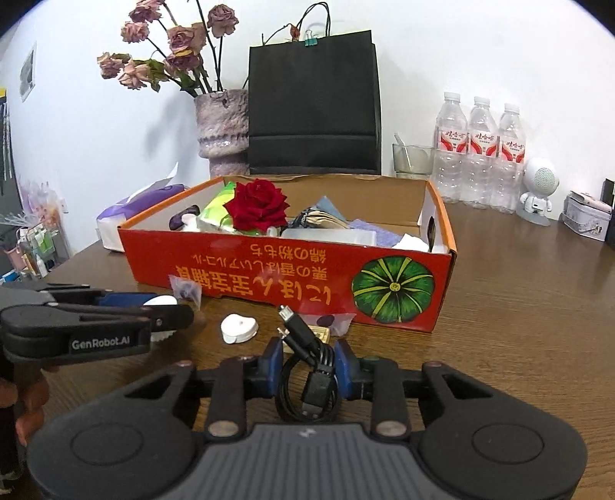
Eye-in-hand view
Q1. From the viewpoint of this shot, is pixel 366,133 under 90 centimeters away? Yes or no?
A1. yes

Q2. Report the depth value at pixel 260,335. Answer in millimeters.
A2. 220 millimeters

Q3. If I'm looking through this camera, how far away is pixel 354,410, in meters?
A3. 0.158 meters

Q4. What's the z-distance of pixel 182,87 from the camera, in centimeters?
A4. 47.9 centimeters

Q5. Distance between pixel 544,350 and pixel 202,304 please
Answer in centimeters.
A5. 31.5 centimeters

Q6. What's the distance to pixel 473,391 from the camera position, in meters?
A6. 0.069 meters

